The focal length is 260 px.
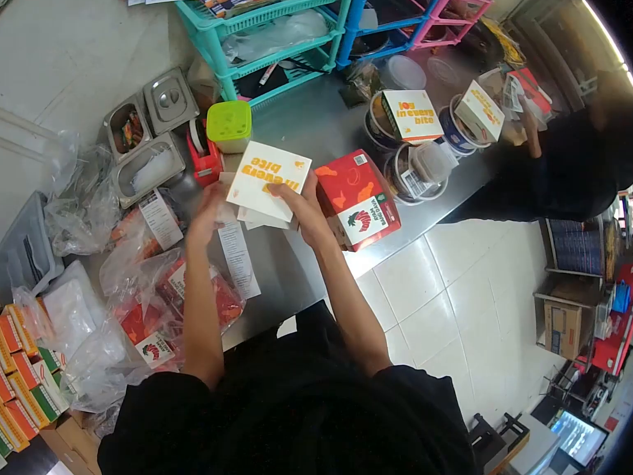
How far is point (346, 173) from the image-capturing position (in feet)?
1.562

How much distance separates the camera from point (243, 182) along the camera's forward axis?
38.3cm

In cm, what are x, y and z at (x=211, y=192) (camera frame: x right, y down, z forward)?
(-20.7, -9.2, 47.2)

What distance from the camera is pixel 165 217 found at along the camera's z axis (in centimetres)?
46.4

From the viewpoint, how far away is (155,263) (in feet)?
1.358

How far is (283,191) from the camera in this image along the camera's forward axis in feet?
1.256

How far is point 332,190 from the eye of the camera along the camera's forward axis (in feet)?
1.560

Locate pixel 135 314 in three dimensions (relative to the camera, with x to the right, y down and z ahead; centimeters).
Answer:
(-36.2, 15.9, 40.2)

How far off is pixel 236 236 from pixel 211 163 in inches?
6.95

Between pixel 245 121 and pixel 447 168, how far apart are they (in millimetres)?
427

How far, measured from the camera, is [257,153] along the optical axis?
386 mm

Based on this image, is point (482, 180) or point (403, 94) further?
point (482, 180)

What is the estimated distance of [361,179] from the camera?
48.2cm

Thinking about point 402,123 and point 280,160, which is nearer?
point 280,160

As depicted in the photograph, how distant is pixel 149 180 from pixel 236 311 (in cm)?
37.3

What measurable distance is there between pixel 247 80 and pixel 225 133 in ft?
0.715

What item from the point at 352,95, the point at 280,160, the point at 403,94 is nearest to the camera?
the point at 280,160

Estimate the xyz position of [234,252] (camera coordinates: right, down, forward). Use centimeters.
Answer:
(-18.6, 3.4, 55.6)

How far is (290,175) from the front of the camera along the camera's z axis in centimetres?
39.3

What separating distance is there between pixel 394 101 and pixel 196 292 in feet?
1.666

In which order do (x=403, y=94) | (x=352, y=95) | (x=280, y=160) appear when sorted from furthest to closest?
(x=352, y=95)
(x=403, y=94)
(x=280, y=160)

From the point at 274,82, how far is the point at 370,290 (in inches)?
46.07
